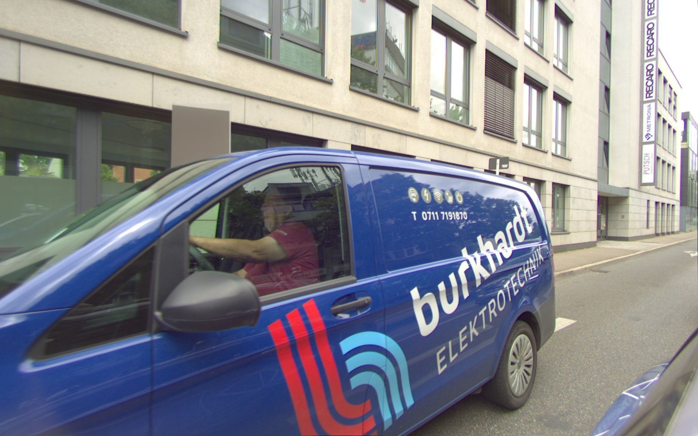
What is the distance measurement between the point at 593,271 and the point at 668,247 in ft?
42.4

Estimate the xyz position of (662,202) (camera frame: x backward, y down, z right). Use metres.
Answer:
(-29.70, -0.89, 26.15)

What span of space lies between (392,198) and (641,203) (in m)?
29.6

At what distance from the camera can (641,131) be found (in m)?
24.0

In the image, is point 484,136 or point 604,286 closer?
point 604,286

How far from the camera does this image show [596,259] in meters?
12.5

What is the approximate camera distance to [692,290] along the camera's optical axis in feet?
25.1

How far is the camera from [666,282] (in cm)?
865

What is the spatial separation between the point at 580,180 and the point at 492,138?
8.01 meters

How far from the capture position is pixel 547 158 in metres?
13.9

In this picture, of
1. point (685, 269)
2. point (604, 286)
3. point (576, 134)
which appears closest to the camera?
point (604, 286)

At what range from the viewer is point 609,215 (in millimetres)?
23505

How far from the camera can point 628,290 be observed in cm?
755

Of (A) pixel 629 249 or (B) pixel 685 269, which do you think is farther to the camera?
(A) pixel 629 249

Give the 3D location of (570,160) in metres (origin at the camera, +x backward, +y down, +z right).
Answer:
(-15.43, -2.18, 9.68)

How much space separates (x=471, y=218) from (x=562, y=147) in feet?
53.7

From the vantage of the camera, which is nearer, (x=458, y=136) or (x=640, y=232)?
(x=458, y=136)

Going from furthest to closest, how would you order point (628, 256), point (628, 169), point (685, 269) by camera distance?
point (628, 169) → point (628, 256) → point (685, 269)

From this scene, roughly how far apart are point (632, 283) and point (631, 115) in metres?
19.9

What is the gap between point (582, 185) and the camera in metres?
16.5

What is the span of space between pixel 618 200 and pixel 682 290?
62.2ft

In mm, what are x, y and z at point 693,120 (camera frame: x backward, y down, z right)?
(-40894, -10156, 39589)

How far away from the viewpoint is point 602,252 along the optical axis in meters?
14.6
